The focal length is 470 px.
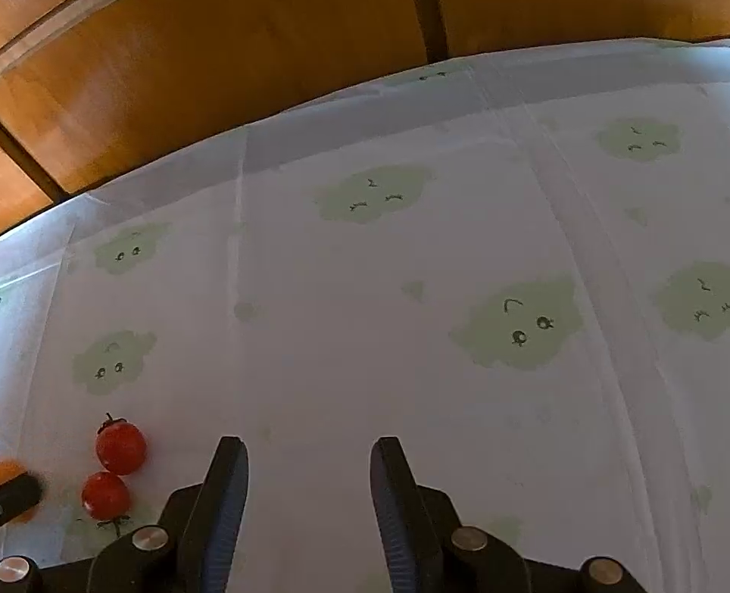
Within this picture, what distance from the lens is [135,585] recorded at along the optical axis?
0.187 ft

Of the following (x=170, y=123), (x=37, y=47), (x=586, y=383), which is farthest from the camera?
(x=170, y=123)

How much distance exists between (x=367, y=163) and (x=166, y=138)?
20.0cm

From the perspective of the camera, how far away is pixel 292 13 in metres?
0.304

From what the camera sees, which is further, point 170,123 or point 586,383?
point 170,123

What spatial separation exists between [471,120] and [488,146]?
0.030 m

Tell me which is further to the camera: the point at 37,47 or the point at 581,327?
the point at 37,47

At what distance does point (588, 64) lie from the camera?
31.1 centimetres

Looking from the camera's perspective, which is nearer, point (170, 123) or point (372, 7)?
point (372, 7)

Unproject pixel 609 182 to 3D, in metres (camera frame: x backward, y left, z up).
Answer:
(-0.249, -0.149, 0.070)

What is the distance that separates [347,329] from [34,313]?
263mm

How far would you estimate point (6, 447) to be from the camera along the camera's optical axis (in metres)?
0.240

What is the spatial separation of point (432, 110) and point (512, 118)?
0.058 metres

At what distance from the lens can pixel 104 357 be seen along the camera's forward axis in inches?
10.33

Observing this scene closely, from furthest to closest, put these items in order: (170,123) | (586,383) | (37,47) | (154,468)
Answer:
(170,123) > (37,47) > (154,468) > (586,383)

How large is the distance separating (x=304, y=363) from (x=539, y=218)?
0.494ft

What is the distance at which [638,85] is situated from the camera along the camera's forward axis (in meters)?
0.290

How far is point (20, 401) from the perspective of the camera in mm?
259

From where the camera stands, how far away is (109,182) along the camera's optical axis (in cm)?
37.4

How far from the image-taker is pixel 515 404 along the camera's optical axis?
0.196m

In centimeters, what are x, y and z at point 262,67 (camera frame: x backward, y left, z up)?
(-33.8, 7.8, 18.6)

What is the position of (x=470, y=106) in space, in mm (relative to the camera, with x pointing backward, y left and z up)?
(-308, -78, 135)

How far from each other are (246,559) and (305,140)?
0.274m
